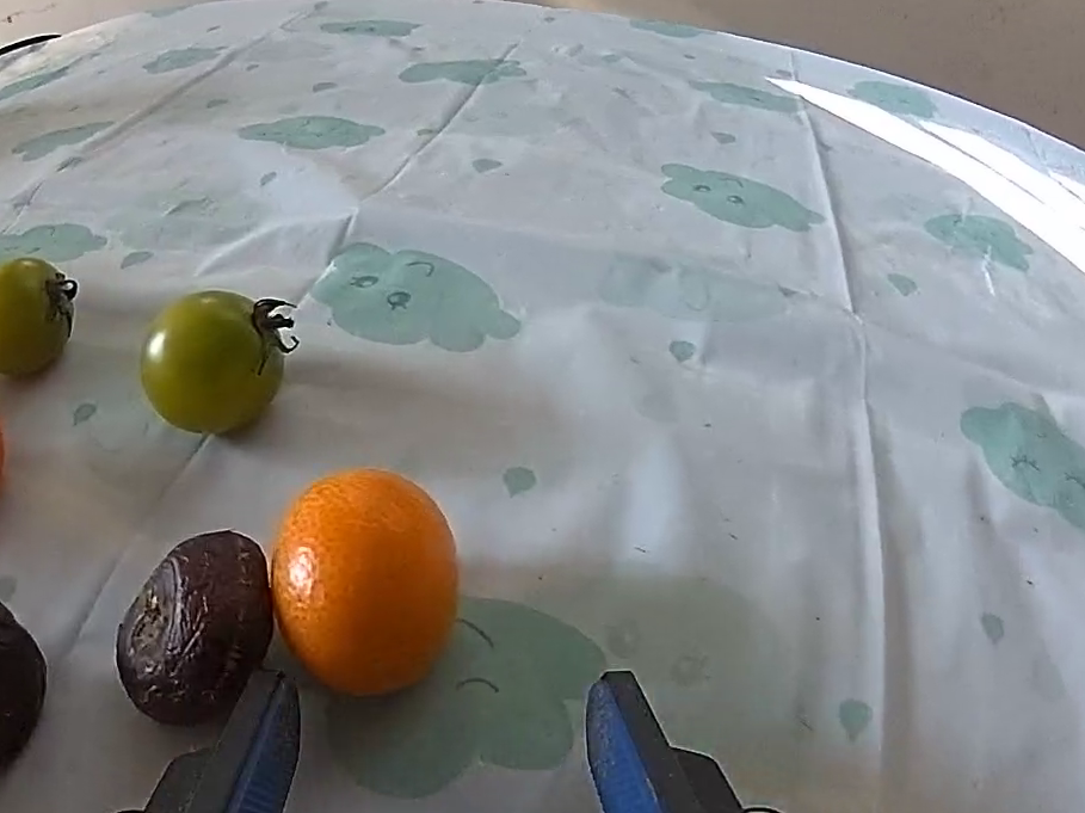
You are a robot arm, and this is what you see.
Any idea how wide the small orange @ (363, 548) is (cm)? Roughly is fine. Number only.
3
